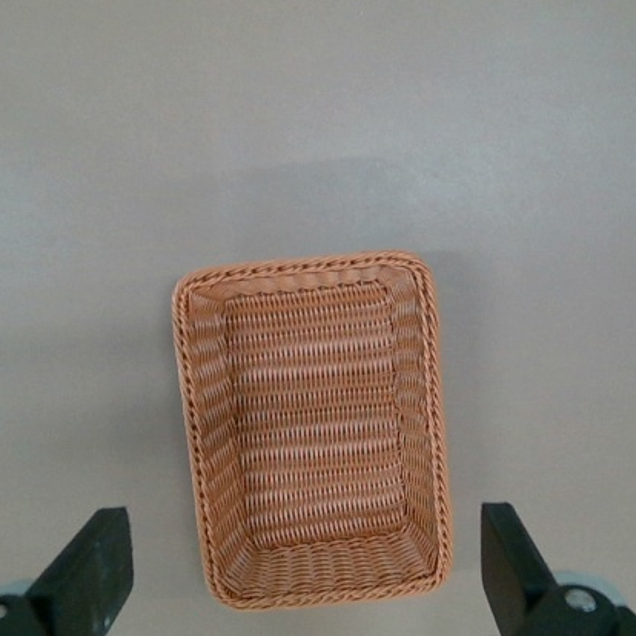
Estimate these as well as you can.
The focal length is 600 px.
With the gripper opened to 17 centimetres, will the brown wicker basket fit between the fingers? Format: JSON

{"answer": false}

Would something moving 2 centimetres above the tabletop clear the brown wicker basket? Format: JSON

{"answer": false}

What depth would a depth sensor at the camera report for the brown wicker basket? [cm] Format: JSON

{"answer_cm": 61.8}

